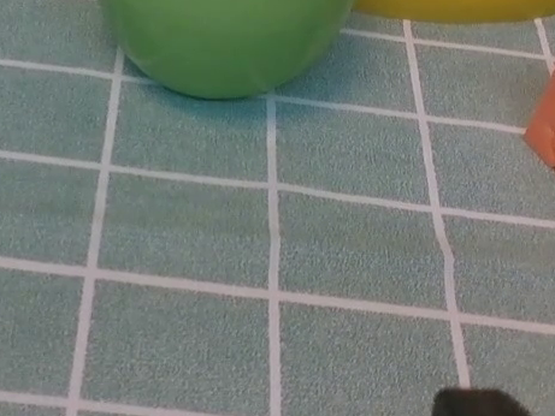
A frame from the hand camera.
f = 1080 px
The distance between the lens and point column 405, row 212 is 0.314 meters.
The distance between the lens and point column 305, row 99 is 0.339 meters.
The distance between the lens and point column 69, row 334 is 0.261 meters.
